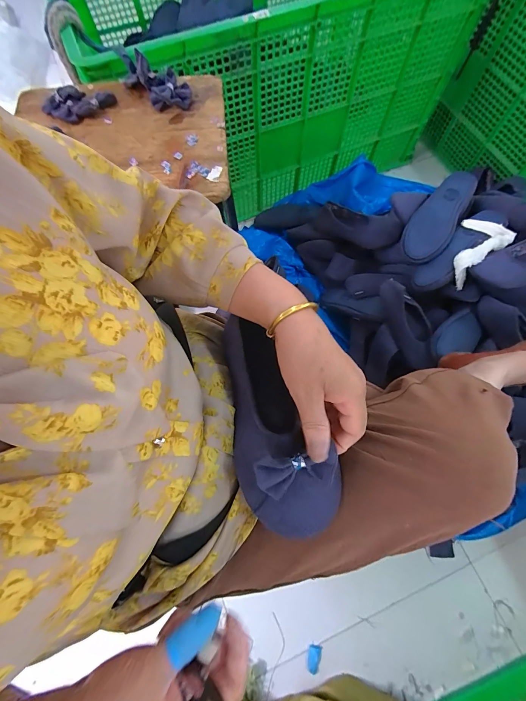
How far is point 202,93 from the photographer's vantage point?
555 millimetres

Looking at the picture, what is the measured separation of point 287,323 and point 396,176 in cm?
121.8

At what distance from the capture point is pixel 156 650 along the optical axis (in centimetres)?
23.2

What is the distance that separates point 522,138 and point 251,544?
1341 mm

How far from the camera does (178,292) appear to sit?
0.31m

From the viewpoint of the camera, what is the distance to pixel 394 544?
27.8cm

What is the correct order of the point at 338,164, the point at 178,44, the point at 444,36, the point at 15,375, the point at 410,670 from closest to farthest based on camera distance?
the point at 15,375, the point at 178,44, the point at 410,670, the point at 444,36, the point at 338,164

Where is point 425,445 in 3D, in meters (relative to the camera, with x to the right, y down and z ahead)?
(0.152, 0.089, 0.279)

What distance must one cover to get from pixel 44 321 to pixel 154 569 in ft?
0.87

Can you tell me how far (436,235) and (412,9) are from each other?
0.53 metres

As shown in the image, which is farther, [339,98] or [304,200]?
[304,200]

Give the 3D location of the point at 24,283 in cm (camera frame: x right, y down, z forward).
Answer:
(-13.7, -3.9, 17.1)

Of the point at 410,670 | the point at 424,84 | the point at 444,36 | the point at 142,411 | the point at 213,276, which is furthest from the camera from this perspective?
the point at 424,84

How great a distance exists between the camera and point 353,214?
87.9cm

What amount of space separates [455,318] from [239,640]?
2.468 feet

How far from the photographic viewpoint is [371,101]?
2.950 ft

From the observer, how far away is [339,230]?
915mm

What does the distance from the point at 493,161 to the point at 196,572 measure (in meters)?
1.42

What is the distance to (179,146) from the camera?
0.51 m

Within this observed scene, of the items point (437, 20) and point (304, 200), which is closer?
point (437, 20)

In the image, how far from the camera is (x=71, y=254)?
0.628 ft

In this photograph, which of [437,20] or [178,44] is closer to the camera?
[178,44]

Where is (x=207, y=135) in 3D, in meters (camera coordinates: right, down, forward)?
(-0.096, -0.375, 0.520)
